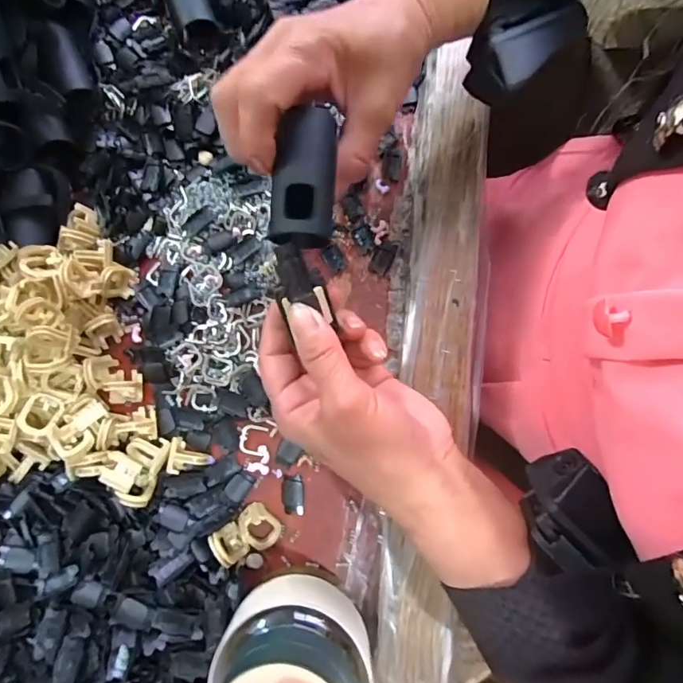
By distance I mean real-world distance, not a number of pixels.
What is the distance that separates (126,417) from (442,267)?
0.758ft

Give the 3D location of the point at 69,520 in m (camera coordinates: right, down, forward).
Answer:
(-0.165, 0.108, 0.274)

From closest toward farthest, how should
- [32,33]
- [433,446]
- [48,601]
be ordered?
[433,446] → [48,601] → [32,33]

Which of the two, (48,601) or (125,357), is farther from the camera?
(125,357)

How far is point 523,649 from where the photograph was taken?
0.20 metres

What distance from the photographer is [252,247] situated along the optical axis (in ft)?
1.05

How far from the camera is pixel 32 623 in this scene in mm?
253

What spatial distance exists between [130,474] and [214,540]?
6.4 centimetres

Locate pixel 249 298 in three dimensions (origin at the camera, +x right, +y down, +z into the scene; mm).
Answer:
(-63, -30, 312)

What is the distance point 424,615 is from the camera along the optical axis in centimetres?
27.7

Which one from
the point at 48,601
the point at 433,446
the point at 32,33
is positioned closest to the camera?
the point at 433,446

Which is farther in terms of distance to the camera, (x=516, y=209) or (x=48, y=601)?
(x=516, y=209)

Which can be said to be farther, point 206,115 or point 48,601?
point 206,115

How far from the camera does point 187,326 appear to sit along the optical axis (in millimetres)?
307

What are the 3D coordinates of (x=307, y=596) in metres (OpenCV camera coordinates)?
(-0.018, 0.129, 0.239)

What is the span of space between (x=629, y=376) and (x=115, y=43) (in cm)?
39.8

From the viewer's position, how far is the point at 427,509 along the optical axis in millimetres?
206

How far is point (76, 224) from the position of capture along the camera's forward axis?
1.009ft

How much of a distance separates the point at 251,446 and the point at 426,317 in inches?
5.60

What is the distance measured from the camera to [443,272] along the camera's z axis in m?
0.31

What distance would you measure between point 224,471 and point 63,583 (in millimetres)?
106

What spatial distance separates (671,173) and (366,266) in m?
0.18

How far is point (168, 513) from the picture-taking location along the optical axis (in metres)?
0.28
